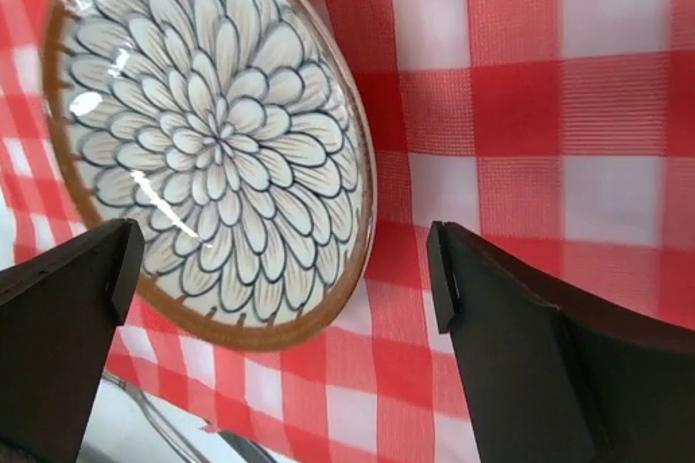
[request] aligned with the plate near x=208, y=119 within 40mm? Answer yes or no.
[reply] no
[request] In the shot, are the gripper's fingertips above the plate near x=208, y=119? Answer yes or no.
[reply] no
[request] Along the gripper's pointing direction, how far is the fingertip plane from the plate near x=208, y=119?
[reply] 4.2in
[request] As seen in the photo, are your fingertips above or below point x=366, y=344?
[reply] above
